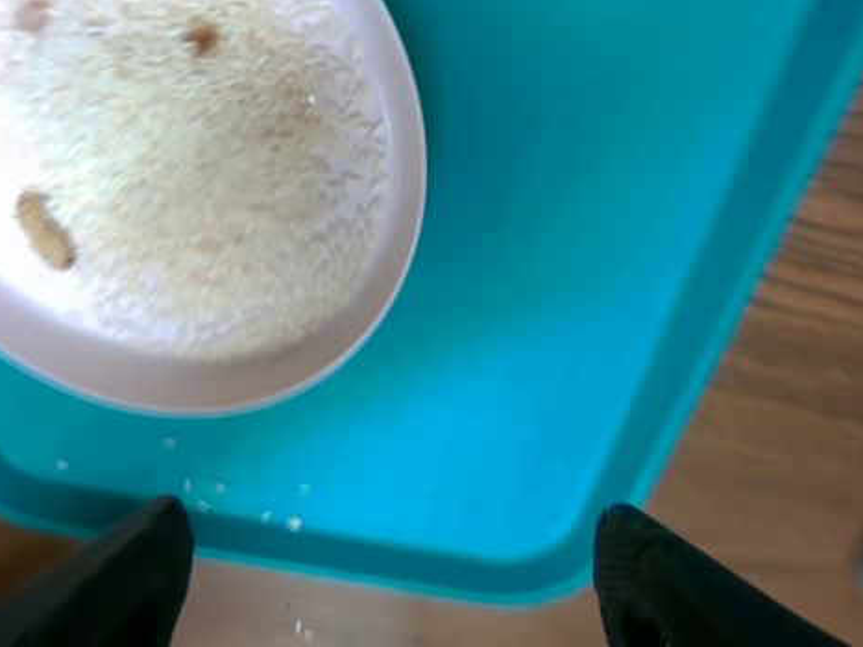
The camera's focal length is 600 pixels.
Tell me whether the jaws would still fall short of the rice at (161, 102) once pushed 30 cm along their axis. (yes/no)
no

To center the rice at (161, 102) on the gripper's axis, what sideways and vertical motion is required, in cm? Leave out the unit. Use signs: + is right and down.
(-7.3, -5.0)

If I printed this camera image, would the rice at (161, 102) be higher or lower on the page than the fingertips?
higher

